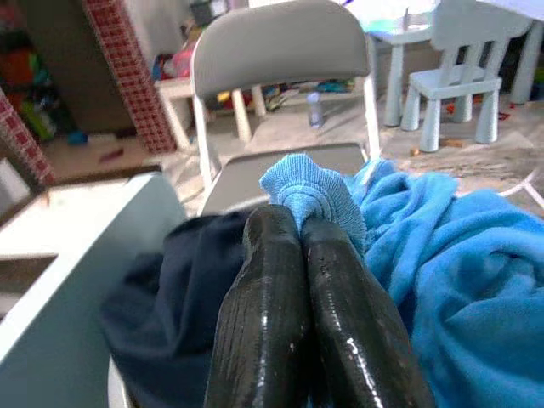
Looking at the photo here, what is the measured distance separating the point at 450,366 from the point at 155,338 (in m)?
0.183

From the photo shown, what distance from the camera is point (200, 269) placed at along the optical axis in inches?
8.43

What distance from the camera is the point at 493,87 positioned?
4.221 feet

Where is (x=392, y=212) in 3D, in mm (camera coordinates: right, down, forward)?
(66, 5, 193)

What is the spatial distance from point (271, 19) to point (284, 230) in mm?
832

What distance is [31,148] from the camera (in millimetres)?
1020

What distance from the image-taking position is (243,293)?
0.063 meters

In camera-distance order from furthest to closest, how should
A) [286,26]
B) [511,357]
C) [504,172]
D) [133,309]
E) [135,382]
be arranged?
[504,172] > [286,26] > [133,309] > [135,382] > [511,357]

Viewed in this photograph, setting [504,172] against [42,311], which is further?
[504,172]

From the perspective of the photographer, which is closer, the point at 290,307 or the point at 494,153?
the point at 290,307

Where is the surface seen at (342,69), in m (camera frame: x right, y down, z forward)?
(0.153, -0.304, 0.780)

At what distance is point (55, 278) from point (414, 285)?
29.1cm

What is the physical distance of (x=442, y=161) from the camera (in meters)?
1.339

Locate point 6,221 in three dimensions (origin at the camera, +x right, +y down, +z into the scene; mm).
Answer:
(-659, 46, 840)

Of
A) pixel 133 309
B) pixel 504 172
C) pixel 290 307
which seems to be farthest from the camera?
pixel 504 172

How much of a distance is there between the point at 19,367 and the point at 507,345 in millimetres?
305

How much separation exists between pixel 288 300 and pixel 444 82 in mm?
1469

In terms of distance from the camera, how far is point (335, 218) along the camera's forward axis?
0.343ft

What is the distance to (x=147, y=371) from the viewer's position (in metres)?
0.219

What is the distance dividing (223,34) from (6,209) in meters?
0.710

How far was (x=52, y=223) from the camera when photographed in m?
0.801

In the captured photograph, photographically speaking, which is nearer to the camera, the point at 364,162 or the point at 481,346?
the point at 481,346

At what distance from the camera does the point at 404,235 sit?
6.50 inches
